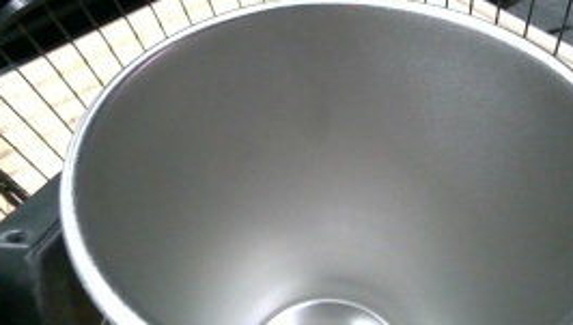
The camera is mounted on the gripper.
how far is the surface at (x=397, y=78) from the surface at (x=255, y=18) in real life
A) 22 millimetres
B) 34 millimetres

B

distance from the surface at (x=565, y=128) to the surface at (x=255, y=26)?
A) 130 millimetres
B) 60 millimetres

B

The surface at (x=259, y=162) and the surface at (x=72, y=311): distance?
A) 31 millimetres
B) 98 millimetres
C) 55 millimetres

C

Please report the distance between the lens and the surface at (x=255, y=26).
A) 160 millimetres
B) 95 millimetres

B

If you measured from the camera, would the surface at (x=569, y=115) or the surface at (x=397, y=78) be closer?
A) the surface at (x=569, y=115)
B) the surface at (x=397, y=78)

A

